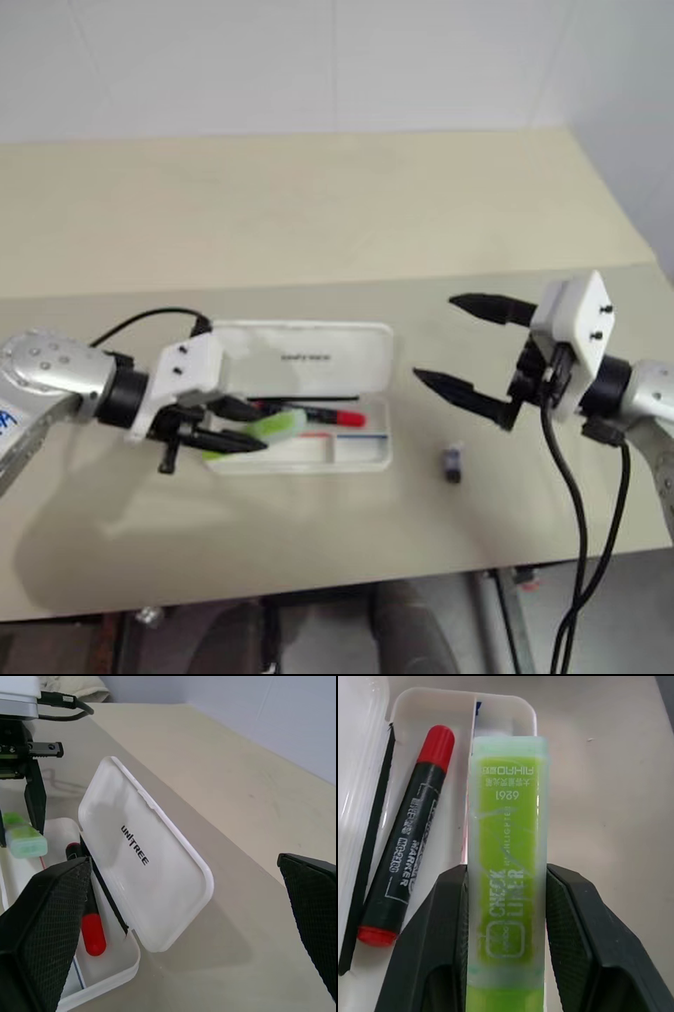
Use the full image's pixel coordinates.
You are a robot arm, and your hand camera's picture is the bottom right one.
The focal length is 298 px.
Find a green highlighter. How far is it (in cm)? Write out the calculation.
Position in the image: (508, 841)
Edges: (470, 882), (545, 883)
Span in pixels = √((545 - 470)² + (883 - 882)²) = 75 px
Real span ≈ 2.3 cm
Depth = focal length · real span / span in pixels = 298 · 2.3 / 75 = 9.1 cm
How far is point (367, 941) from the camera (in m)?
0.128
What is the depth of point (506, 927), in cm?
8.7
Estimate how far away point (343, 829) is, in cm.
13.8
